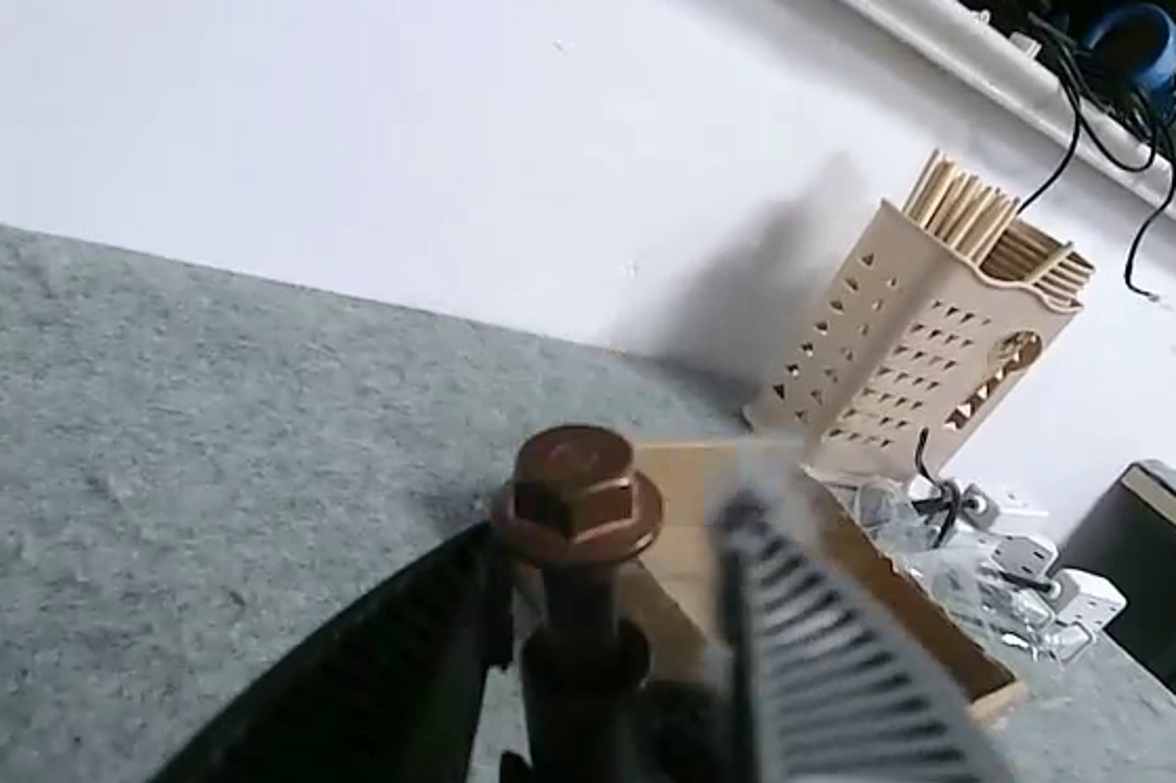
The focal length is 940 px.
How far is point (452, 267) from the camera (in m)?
0.507
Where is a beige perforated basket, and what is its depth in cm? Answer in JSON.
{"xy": [916, 341], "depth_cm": 57.5}
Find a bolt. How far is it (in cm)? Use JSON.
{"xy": [576, 513], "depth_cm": 10.8}
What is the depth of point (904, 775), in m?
0.079
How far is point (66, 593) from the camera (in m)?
0.254
